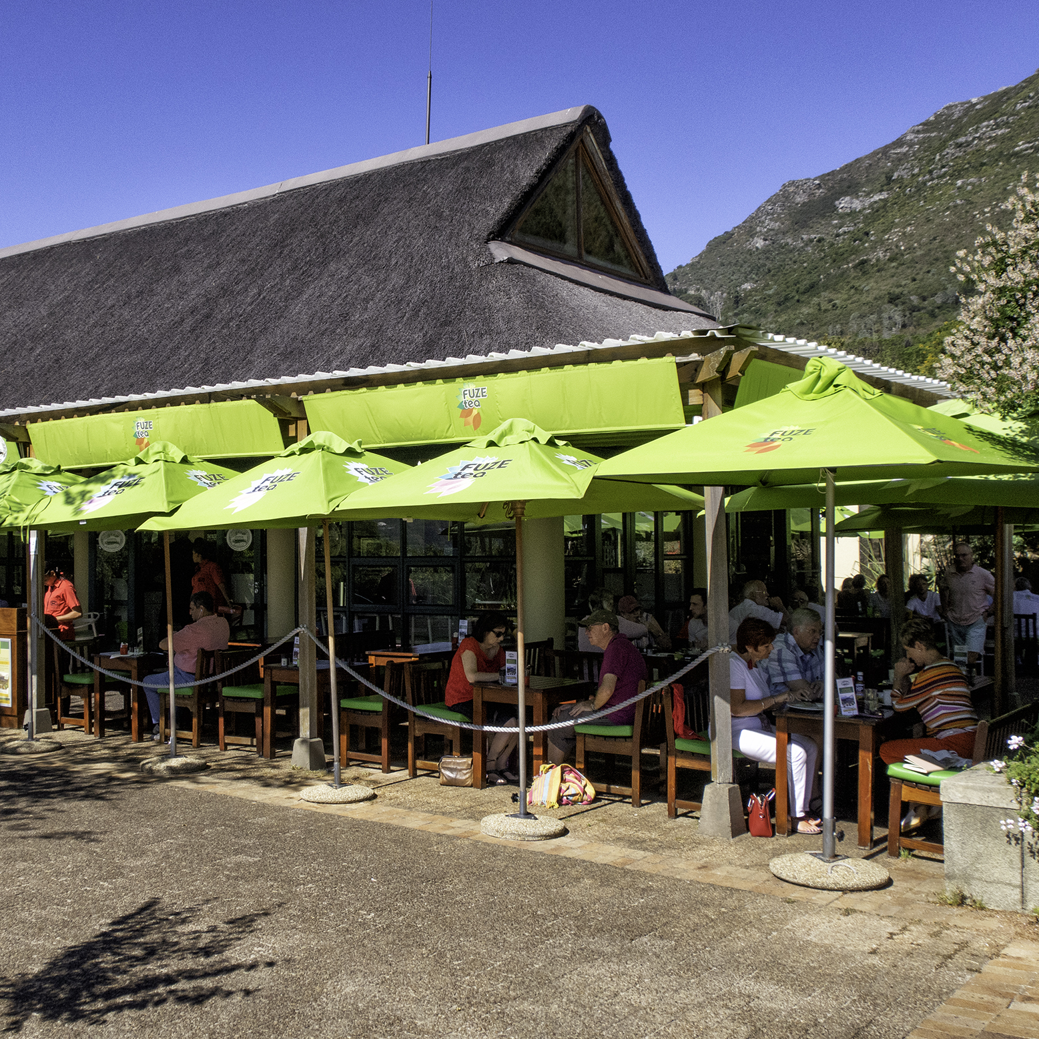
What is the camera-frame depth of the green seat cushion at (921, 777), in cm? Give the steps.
Edges: (888, 765), (953, 775)
True size parallel to the image plane ≈ 34.0 cm
Apparent size = √((953 − 888)² + (775 − 765)²) = 66 px
Focal length ≈ 1150 px
Distance = focal length × true size / apparent size = 1150 × 34.0 / 66 = 592.4 cm
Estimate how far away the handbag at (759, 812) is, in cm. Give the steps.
Edges: (769, 788), (767, 837)
True size parallel to the image plane ≈ 28.2 cm
Apparent size = √((769 − 767)² + (837 − 788)²) = 49 px
Distance = focal length × true size / apparent size = 1150 × 28.2 / 49 = 661.8 cm
